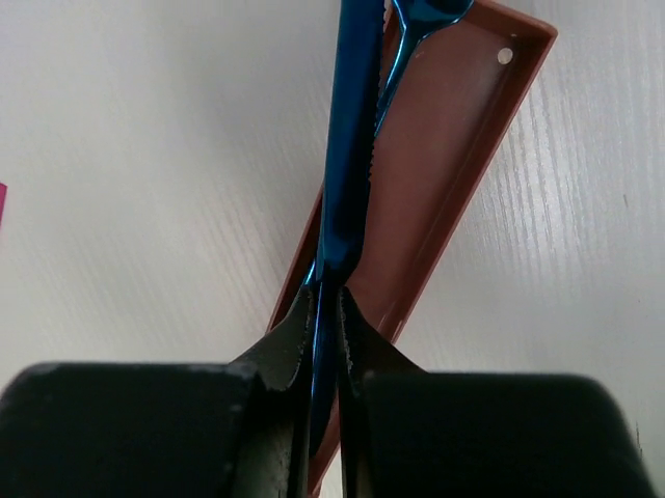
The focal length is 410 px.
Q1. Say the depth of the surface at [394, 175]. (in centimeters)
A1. 14.7 cm

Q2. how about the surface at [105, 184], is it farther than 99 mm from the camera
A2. yep

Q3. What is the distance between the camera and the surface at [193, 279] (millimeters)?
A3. 178 mm

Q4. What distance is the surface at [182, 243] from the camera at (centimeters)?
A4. 17.3 cm

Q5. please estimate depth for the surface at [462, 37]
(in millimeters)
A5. 130 mm

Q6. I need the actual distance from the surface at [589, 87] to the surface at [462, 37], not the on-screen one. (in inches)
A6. 1.7 in

